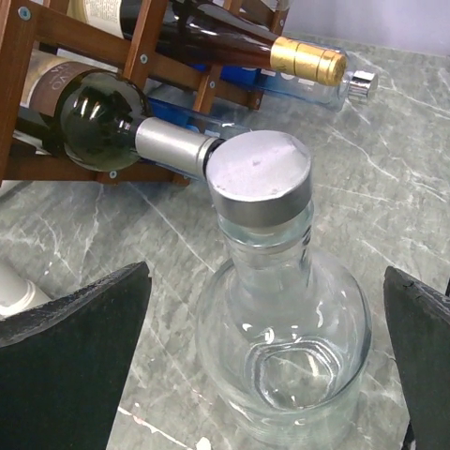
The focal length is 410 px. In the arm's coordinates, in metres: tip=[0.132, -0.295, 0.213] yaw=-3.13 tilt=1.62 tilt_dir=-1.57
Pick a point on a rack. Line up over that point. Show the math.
Rack: at (0, 158)
Going straight down, the gripper lands at: (265, 275)
Error right in the image: about -0.189 m
Error up in the image: about 0.128 m
Image right, in the arm's axes = (cos(yaw), sin(yaw)) = (cos(-3.13), sin(-3.13)) = (-1.000, -0.012)
Image up, in the arm's axes = (-sin(yaw), cos(yaw)) = (0.012, -1.000)
Move = error right * image right + error up * image up = -0.189 * (-1.000, -0.012) + 0.128 * (0.012, -1.000) = (0.191, -0.126) m
Goal = tip + move = (0.132, -0.295) + (0.191, -0.126) = (0.323, -0.421) m
Distance to move = sqrt(0.191^2 + (-0.126)^2) = 0.229 m
Lined up to begin with (within 0.02 m)? 0.229 >= 0.02, so no
